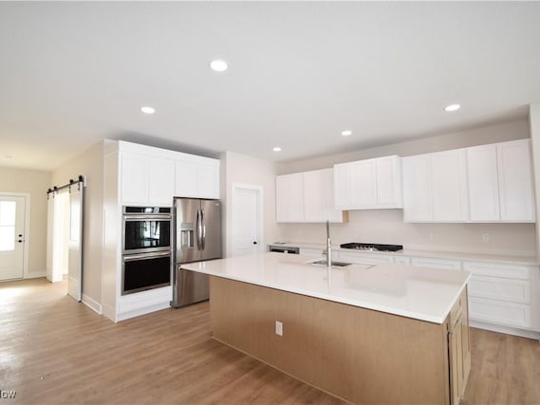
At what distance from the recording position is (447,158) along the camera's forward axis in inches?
153

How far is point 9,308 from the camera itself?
14.2 ft

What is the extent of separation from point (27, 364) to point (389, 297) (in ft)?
10.8

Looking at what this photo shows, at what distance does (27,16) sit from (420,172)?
14.7 ft

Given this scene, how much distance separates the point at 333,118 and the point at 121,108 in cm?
248

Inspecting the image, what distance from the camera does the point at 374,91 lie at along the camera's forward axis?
277 centimetres

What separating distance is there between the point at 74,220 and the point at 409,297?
5449 millimetres

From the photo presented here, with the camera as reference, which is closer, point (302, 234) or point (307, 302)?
point (307, 302)

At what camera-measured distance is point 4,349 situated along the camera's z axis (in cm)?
293

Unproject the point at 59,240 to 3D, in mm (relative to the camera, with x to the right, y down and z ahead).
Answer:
(-4875, 878, 6414)

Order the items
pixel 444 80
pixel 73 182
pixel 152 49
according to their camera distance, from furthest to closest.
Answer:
pixel 73 182, pixel 444 80, pixel 152 49

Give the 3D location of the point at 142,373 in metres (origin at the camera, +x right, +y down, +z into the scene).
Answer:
(-1.13, 1.52, 2.47)

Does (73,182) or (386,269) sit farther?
(73,182)

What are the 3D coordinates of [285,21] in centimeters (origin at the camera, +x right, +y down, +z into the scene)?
(10, -114, 177)

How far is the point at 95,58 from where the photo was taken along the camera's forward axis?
214 cm

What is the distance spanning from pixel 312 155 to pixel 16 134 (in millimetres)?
4734

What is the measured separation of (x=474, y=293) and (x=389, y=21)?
10.8 feet

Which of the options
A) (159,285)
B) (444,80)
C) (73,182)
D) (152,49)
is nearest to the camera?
(152,49)

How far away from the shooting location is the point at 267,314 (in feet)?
8.47

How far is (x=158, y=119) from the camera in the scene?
348 cm

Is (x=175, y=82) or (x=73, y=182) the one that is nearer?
(x=175, y=82)

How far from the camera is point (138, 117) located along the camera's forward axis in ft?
11.1

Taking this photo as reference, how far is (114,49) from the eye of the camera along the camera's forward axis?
2.03 metres
